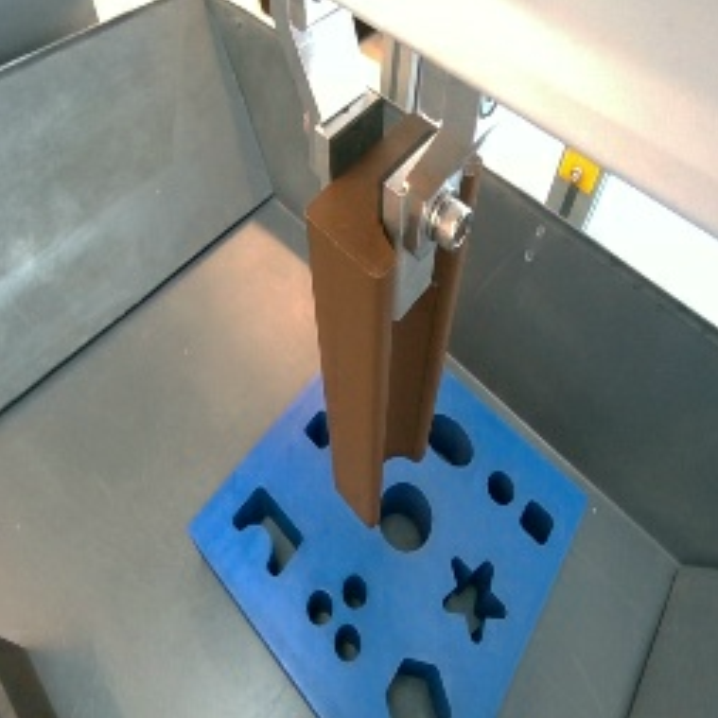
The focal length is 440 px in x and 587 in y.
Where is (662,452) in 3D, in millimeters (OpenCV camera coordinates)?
(255, 59, 373)

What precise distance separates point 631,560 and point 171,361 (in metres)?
0.465

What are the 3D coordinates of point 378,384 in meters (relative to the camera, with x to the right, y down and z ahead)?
(0.006, 0.006, 0.146)

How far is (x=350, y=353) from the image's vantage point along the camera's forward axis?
0.144 meters

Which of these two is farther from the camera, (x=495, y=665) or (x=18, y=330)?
(x=18, y=330)

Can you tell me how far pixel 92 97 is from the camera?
460 millimetres

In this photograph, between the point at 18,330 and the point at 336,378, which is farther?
the point at 18,330

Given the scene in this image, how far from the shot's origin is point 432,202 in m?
0.110

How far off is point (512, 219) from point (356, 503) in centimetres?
26.4

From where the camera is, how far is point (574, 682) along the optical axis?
34.9cm

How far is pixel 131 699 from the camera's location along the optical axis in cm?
32.7

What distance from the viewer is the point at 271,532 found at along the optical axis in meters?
0.383

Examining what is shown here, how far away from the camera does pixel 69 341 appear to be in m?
0.453

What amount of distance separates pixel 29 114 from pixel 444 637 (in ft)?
1.704

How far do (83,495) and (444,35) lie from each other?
434 millimetres

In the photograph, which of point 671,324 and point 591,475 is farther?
point 591,475

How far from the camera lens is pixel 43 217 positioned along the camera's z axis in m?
0.437

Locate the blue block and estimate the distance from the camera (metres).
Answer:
[424, 549], 0.339 metres
